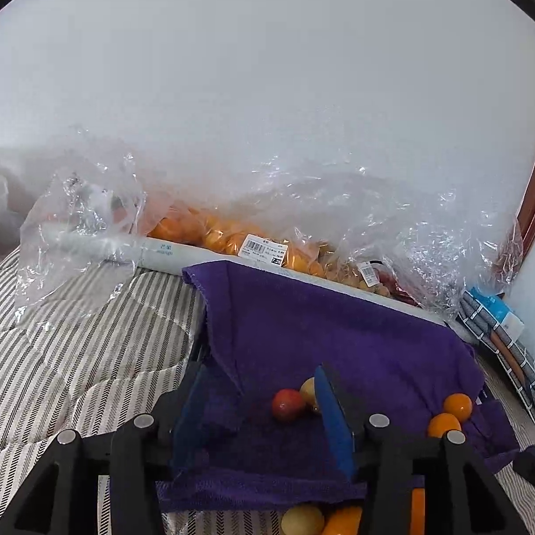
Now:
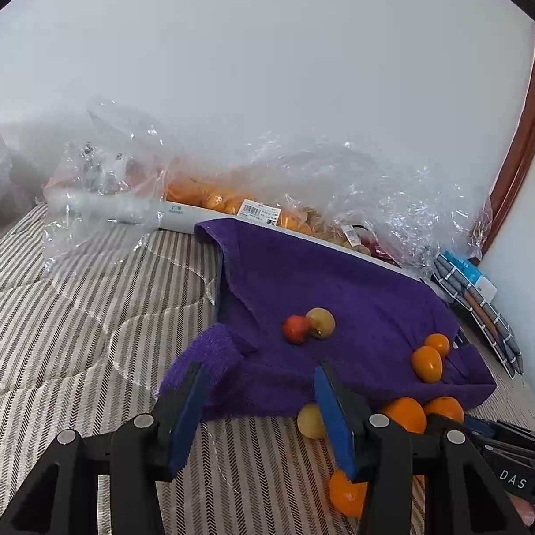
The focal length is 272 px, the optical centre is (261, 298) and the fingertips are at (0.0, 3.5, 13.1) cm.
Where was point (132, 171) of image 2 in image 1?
[117, 206]
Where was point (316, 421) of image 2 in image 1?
[306, 523]
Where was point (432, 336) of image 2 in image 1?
[454, 396]
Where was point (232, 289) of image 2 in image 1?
[214, 354]
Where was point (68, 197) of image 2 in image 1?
[41, 238]
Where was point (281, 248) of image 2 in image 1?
[282, 296]
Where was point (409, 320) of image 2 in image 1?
[428, 372]
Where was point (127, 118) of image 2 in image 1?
[101, 149]
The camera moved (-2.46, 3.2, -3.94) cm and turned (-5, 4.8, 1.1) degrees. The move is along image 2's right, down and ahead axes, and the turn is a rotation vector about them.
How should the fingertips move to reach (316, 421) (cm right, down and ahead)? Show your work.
In image 1: (306, 523)
Lens distortion: too large to triangulate
Depth: about 15.4 cm
Right of the camera: about 3.4 cm
Down from the camera: about 7.6 cm
Offset = (right, down, depth) - fingertips = (3.4, 7.6, 15.4) - (0.0, 3.5, 13.1) = (3.4, 4.1, 2.3) cm
Is that point where the fingertips would close? no
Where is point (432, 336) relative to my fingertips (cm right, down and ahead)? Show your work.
In image 1: (454, 396)
Lens distortion: too large to triangulate
Depth: about 27.1 cm
Right of the camera: about 20.1 cm
Down from the camera: about 4.4 cm
Offset = (right, down, depth) - fingertips = (20.1, 4.4, 27.1) - (0.0, 3.5, 13.1) = (20.1, 0.9, 14.0) cm
Is that point where the fingertips would close? no
